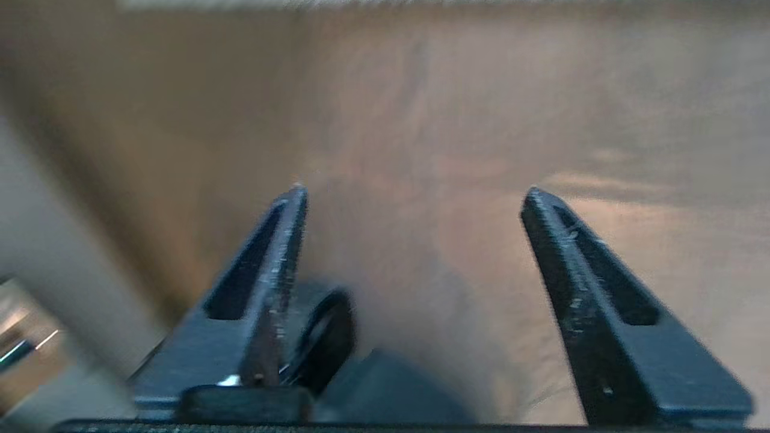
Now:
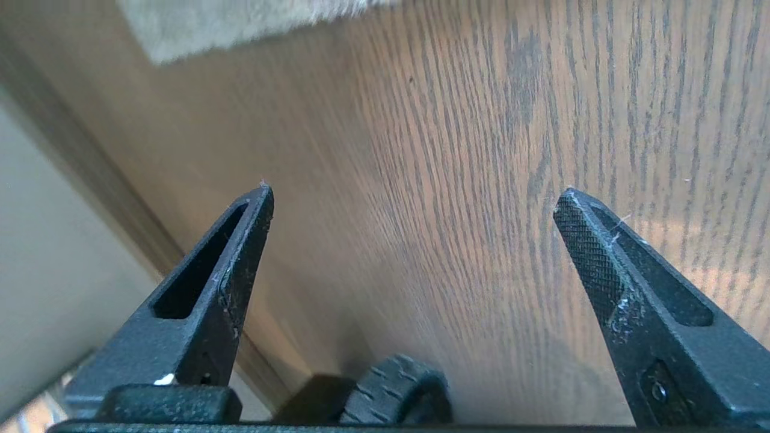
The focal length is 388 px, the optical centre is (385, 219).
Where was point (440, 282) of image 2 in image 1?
[354, 212]
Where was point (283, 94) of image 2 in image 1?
[245, 54]
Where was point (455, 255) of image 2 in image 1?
[366, 189]
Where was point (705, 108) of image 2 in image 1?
[499, 96]
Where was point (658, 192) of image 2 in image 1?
[481, 143]
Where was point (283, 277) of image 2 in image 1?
[217, 218]
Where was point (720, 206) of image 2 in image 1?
[508, 152]
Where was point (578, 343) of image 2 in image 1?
[442, 251]
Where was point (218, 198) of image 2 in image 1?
[160, 141]
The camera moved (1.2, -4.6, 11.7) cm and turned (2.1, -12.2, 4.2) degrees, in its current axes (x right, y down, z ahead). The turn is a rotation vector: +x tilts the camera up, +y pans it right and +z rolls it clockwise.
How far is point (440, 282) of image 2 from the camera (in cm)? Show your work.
Match in image 1: (354, 212)
Lens distortion: small
Corrected for the turn = (354, 212) rotated by (-2.1, 12.2, -4.2) degrees = (437, 226)
Parallax in y = 226 - 282 = -56 px
Pixels from centre = 226 - 219 = 7 px
Depth = (focal length · move down - pixels from centre · move ahead) / parallax = (388 · (-4.6) - 7 · 11.7) / (-56) = (-1784.8 - 81.9) / (-56) = -1866.7 / (-56) = 33.3 cm
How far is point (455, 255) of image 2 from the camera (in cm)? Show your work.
Match in image 1: (366, 189)
Lens distortion: small
Corrected for the turn = (366, 189) rotated by (-2.1, 12.2, -4.2) degrees = (447, 201)
Parallax in y = 201 - 255 = -54 px
Pixels from centre = 201 - 219 = -18 px
Depth = (focal length · move down - pixels from centre · move ahead) / parallax = (388 · (-4.6) - (-18) · 11.7) / (-54) = (-1784.8 - (-210.6)) / (-54) = -1574.2 / (-54) = 29.2 cm
